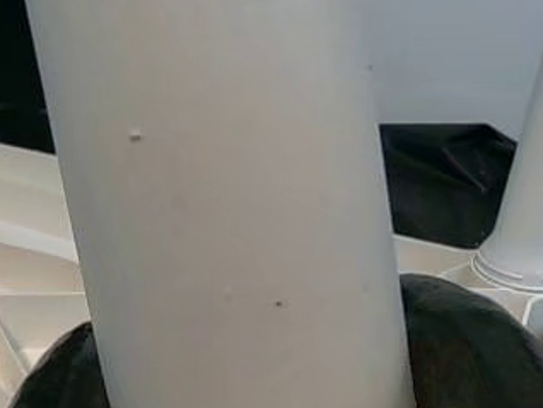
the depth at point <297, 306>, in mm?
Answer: Close to 68 millimeters.
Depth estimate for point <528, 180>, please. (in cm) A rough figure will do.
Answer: Its depth is about 38 centimeters.
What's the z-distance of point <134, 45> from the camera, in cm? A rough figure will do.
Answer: Point <134, 45> sits about 7 centimeters away.
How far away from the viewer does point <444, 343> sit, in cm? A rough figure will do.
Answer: Somewhere near 7 centimeters.
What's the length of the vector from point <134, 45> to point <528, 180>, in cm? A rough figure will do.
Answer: Estimated: 35 centimeters.
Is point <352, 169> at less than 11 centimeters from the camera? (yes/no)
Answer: Yes.
